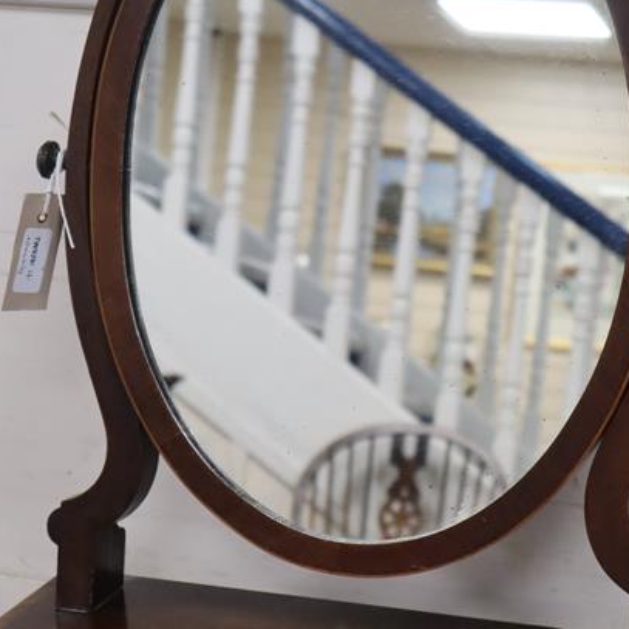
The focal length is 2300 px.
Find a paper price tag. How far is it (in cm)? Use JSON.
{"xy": [33, 255], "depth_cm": 120.6}
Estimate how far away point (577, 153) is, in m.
1.130
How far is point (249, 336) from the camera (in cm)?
119.8
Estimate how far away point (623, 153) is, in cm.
111.7
